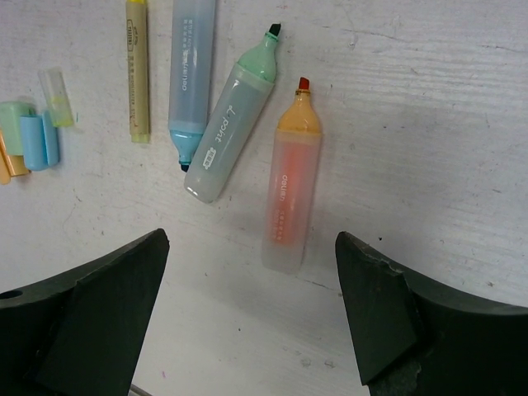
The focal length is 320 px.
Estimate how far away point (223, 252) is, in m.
0.21
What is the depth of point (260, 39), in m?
0.17
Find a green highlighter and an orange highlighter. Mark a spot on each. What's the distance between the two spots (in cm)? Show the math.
Green highlighter: pixel (235, 132), depth ≈ 17.3 cm
Orange highlighter: pixel (293, 190), depth ≈ 16.7 cm
Difference in the image plane ≈ 4.4 cm
Depth difference = 17.3 − 16.7 = 0.6 cm
Straight-line distance = √(difference in the image plane² + depth difference²) = √(4.4² + 0.6²) = 4.4 cm
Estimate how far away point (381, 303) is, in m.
0.09
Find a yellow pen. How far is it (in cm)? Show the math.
Location: (137, 70)
Opposite edges: (128, 71), (148, 71)
Size in the image = 148 − 128 = 20 px
Physical size ≈ 1.2 cm
Depth = focal length × physical size ÷ size in the image = 320 × 1.2 ÷ 20 = 19.2 cm
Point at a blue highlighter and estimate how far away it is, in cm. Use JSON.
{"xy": [191, 66], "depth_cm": 17.4}
